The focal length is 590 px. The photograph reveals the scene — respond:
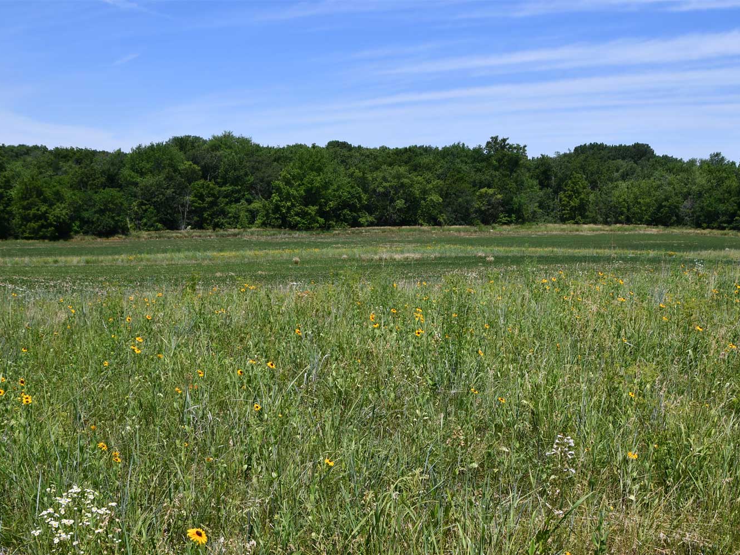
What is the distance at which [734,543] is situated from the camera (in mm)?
3118

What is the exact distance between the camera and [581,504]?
136 inches

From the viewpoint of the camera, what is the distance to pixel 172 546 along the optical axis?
10.3 feet

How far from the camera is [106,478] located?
349 cm

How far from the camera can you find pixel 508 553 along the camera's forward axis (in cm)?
288

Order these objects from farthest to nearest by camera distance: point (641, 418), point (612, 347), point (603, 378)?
point (612, 347), point (603, 378), point (641, 418)

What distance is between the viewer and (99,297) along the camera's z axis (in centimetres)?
1202

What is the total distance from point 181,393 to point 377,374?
1692 millimetres

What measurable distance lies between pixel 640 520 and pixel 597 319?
15.1 ft

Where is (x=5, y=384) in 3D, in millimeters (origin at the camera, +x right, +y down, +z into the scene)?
(-2883, 852, 4759)

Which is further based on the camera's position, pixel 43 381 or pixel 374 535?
pixel 43 381

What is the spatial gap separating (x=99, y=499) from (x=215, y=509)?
1.99ft

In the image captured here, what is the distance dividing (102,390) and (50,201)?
85.3 m

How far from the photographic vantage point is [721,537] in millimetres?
3135

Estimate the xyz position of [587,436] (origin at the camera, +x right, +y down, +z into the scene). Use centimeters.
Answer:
(153, 112, 411)

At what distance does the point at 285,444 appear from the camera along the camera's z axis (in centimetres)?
389

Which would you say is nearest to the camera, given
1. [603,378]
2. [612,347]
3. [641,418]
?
[641,418]

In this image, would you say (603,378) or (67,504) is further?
(603,378)

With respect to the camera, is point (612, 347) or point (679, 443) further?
point (612, 347)

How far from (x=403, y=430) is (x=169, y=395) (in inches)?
78.2

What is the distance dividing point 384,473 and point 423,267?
29.6 meters

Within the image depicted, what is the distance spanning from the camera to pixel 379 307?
8390mm

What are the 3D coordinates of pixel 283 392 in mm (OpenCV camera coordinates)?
(-675, 897, 4637)
